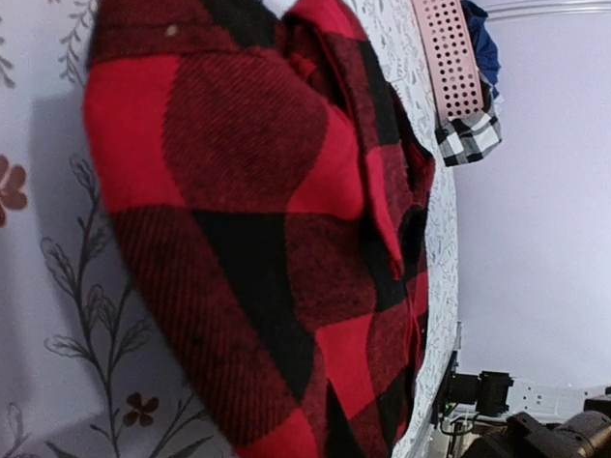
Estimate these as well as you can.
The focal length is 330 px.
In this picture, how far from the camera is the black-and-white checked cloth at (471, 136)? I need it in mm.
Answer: 491 mm
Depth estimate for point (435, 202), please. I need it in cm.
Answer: 45.8 cm
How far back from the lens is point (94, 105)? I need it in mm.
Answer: 67 mm
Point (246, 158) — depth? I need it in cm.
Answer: 8.1 cm
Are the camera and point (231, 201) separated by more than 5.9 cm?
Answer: yes
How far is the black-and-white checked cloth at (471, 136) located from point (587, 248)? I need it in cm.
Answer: 40.9 cm
